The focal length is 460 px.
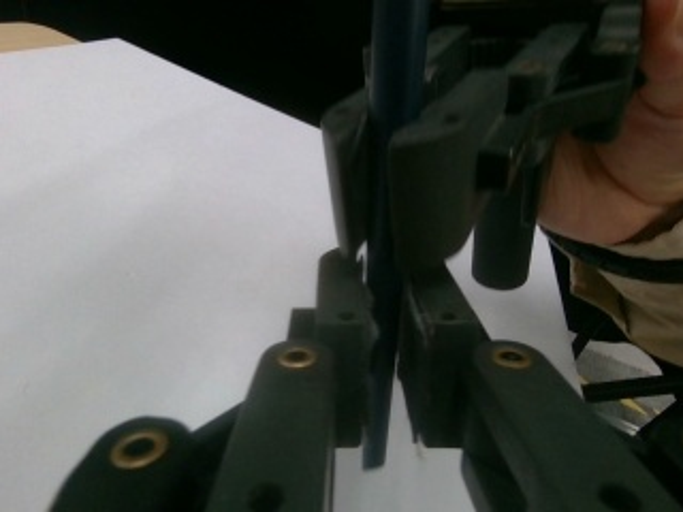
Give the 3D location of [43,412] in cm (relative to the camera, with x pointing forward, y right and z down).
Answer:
(16.5, -10.9, 5.7)

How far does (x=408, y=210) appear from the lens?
0.074m

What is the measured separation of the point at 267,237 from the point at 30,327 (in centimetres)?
14.6

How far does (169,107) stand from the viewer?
0.401 metres

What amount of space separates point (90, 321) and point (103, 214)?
8.4cm

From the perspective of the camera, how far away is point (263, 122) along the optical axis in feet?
1.477

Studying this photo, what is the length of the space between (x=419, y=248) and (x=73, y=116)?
345 mm

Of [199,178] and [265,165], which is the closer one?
[199,178]

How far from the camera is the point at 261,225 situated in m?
0.313

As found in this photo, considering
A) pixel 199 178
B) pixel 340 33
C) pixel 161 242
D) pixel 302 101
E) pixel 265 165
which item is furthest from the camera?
pixel 302 101

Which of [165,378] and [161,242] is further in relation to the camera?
[161,242]

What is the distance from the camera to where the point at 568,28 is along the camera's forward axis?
136 millimetres

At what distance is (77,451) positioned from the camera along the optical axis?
0.159m

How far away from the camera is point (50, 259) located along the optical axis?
0.729 feet

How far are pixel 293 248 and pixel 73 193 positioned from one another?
0.444ft

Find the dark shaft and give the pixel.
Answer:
(380, 265)

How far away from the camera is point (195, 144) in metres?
0.368

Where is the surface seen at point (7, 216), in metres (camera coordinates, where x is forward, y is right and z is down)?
(0.233, -0.173, -0.020)
